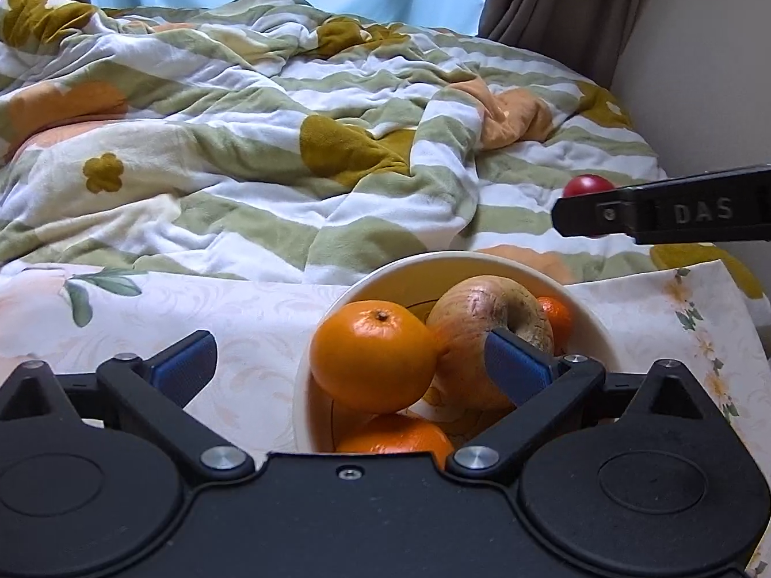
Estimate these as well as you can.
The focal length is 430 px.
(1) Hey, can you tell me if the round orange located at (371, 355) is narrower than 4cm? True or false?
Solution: false
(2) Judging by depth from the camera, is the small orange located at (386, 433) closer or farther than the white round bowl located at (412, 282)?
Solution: closer
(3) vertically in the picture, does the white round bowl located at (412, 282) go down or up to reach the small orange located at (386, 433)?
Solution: down
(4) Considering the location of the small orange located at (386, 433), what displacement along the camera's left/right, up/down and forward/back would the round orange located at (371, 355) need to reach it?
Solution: 0.7cm to the right, 3.4cm down, 0.6cm back
